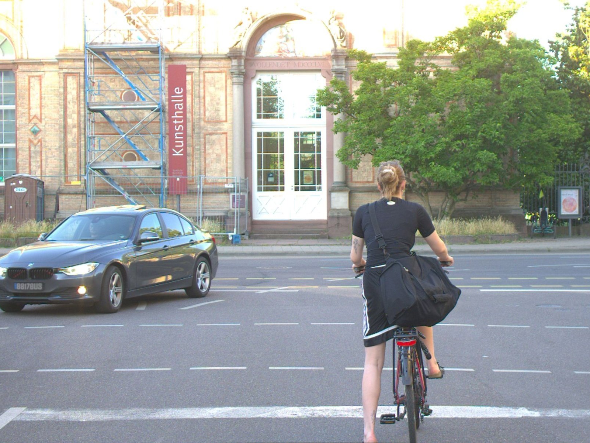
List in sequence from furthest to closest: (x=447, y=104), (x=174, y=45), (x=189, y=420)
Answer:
(x=174, y=45)
(x=447, y=104)
(x=189, y=420)

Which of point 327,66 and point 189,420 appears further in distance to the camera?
point 327,66

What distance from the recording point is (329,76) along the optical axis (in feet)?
148

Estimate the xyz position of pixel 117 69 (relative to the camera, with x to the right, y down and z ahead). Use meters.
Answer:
(-6.29, -5.36, 44.89)

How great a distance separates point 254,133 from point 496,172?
8.92 metres

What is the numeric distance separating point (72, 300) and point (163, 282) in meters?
1.76

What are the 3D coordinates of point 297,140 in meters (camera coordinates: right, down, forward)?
(0.07, -2.87, 45.13)

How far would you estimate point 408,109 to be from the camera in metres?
44.6

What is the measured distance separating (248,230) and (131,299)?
75.5 ft

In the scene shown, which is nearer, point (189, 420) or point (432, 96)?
point (189, 420)

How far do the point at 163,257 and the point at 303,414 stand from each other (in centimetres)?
967

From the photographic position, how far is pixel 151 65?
44803 mm

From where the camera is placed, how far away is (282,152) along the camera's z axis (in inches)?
1778

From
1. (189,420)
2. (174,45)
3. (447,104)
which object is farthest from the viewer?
(174,45)

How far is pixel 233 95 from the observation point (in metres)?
44.8

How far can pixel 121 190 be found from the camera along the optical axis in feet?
147

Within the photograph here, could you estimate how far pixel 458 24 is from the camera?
4464 cm

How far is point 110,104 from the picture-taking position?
140 feet

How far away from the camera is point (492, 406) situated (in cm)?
945

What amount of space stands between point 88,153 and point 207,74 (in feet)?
16.6

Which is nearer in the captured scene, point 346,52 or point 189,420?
point 189,420

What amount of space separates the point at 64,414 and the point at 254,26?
36.2 meters

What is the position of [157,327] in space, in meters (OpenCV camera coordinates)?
(-1.67, 1.28, 15.38)
